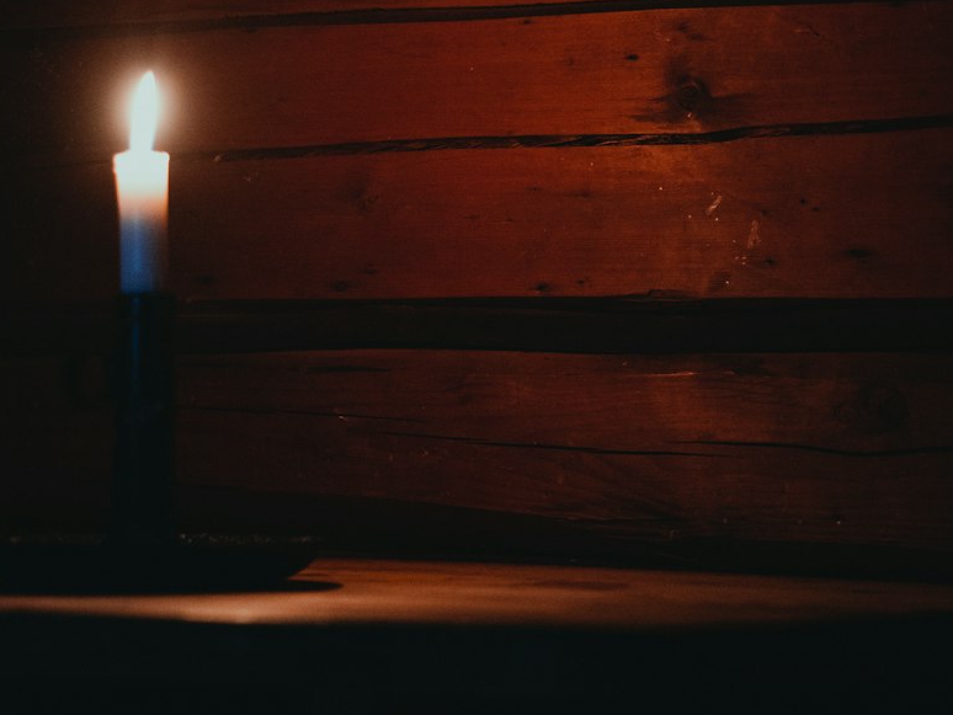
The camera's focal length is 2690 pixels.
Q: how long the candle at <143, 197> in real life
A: 9.1 cm.
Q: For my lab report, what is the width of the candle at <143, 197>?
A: 2.0 cm.
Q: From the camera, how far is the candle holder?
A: 111.3 cm.
